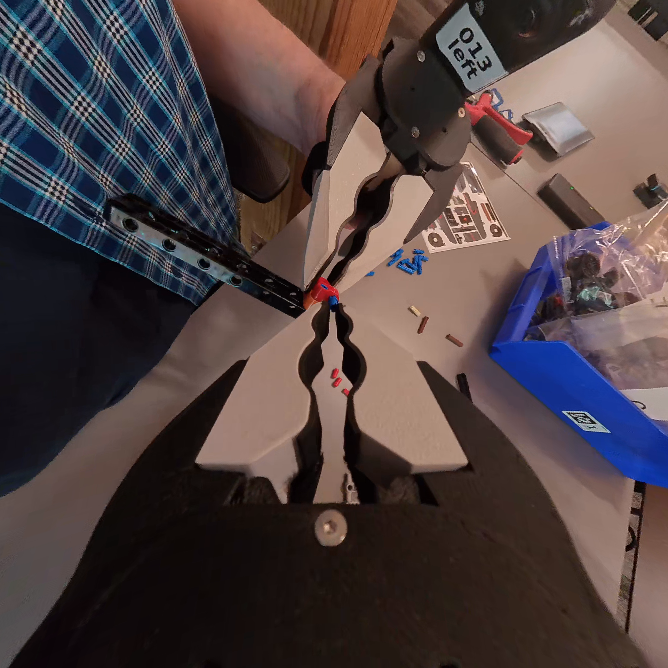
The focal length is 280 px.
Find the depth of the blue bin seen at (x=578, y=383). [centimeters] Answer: 30.3 cm.
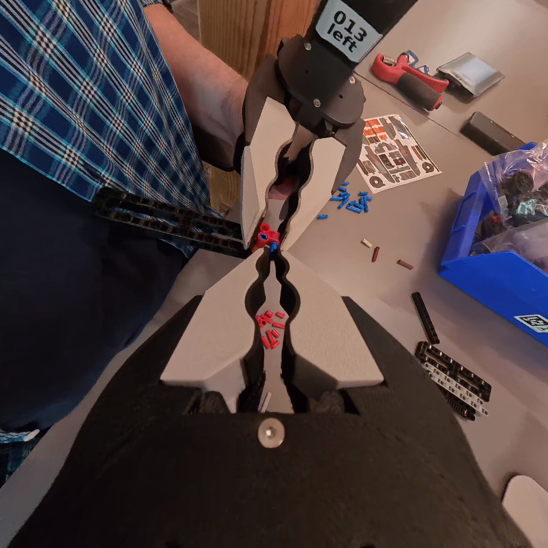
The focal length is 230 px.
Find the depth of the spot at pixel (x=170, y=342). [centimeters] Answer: 7.4 cm.
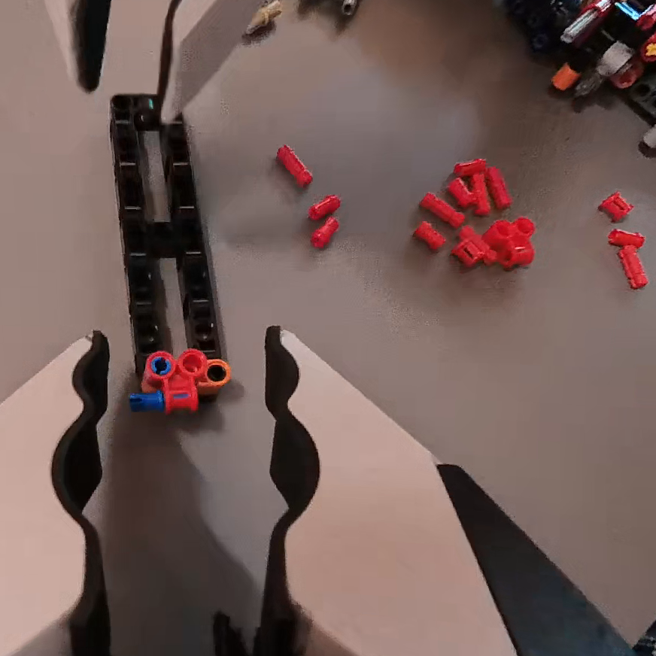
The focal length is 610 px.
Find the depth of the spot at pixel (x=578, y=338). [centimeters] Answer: 22.9 cm.
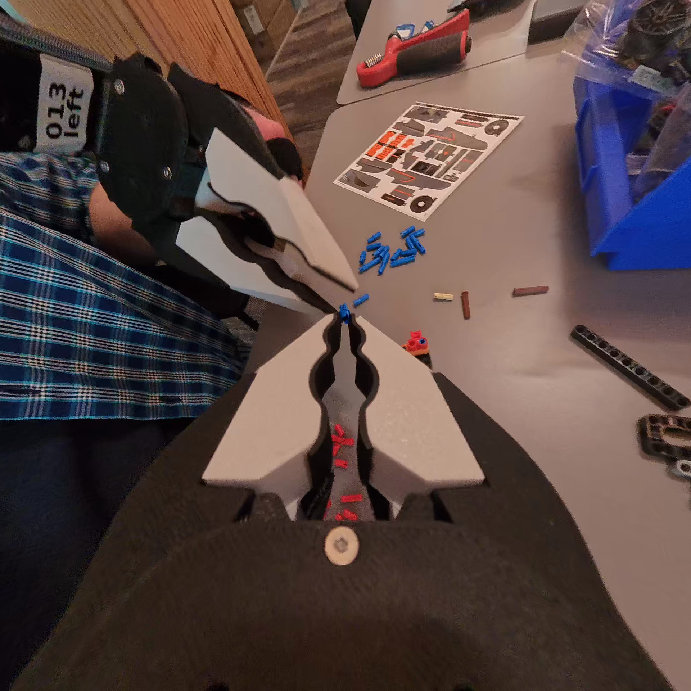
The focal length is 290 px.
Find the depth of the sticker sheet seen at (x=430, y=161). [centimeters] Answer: 33.4 cm.
